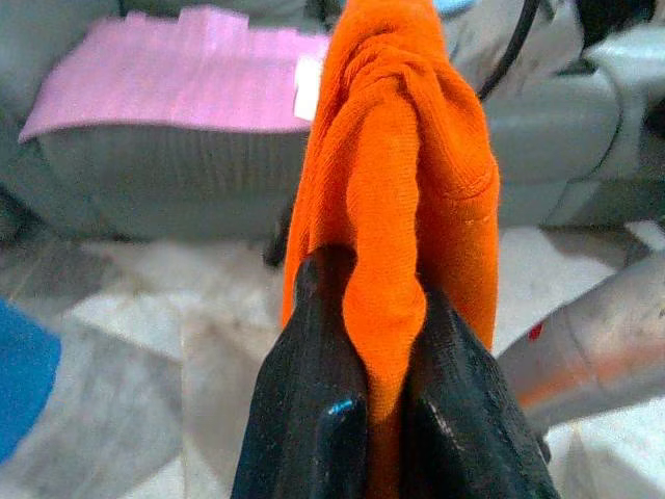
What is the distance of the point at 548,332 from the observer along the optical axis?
0.369 m

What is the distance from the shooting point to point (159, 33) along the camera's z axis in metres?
0.878

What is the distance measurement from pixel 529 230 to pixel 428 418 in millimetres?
1148

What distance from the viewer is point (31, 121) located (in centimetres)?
72.2

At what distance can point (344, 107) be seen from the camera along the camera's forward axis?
7.2 cm

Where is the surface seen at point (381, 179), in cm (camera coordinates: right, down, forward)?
(0.7, -1.1, 6.4)

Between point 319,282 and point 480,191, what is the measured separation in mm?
34

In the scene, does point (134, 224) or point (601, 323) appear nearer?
point (601, 323)

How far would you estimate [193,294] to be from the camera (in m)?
0.970

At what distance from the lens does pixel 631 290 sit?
307 millimetres

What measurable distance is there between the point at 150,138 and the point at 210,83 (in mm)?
152

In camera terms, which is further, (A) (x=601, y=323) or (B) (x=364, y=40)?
(A) (x=601, y=323)

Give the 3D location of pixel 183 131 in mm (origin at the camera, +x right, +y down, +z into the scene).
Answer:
(-269, -210, 735)

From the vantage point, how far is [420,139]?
71 millimetres

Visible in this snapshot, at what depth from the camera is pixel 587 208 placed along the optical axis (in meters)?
1.012

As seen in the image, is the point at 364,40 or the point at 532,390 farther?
the point at 532,390

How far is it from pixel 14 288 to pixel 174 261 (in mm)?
366
